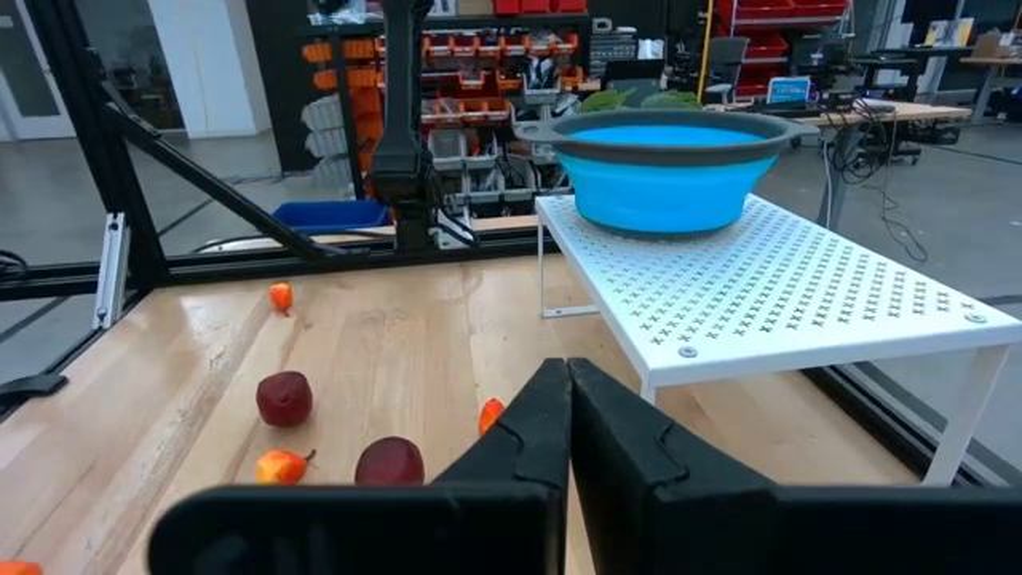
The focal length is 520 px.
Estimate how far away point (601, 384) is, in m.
0.09
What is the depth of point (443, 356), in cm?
53.0
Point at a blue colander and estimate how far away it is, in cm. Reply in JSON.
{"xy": [665, 166], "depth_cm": 36.0}
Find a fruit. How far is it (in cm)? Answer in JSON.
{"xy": [285, 392], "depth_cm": 42.4}
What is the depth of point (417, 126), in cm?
69.7
